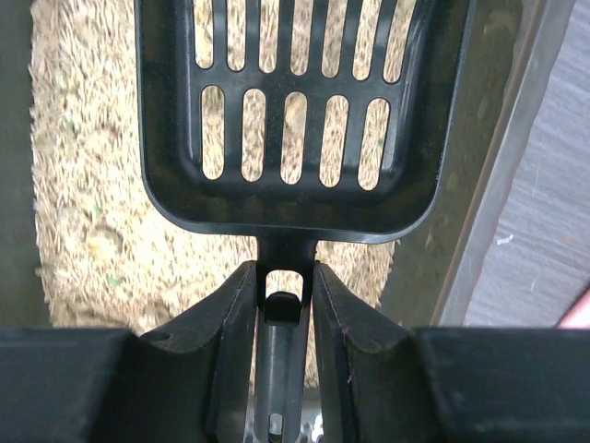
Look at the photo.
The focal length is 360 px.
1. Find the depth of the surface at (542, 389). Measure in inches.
About 1.2 inches.
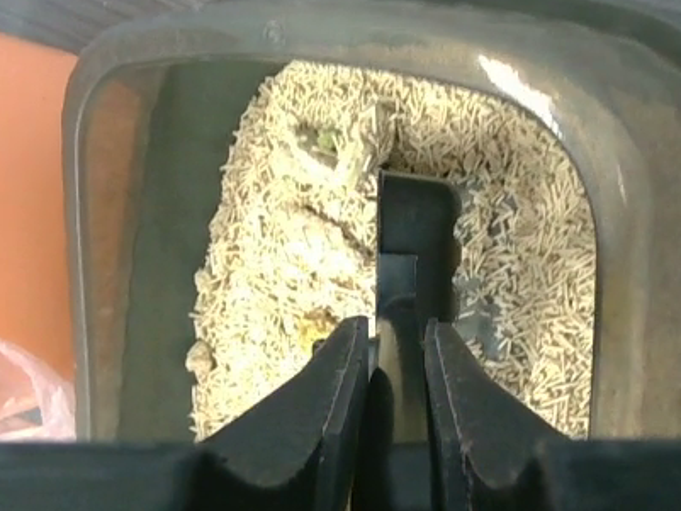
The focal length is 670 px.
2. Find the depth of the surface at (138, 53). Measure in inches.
About 8.7 inches.
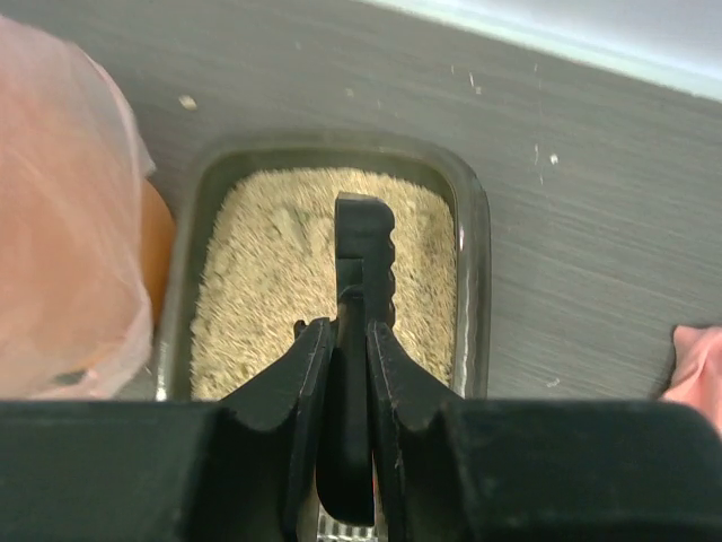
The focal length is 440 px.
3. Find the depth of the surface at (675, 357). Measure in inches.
About 15.3 inches.
